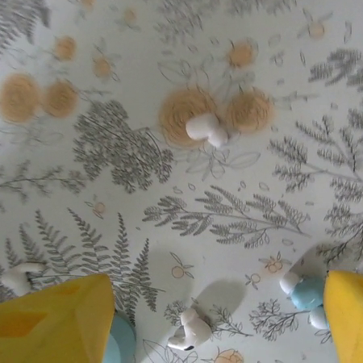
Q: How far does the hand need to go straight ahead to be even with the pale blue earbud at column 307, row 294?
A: approximately 6.0 centimeters
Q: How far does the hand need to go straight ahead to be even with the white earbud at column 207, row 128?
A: approximately 12.0 centimeters
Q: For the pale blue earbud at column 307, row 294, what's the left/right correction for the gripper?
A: right: 5.1 centimeters
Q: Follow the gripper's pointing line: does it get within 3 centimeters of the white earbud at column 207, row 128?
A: yes
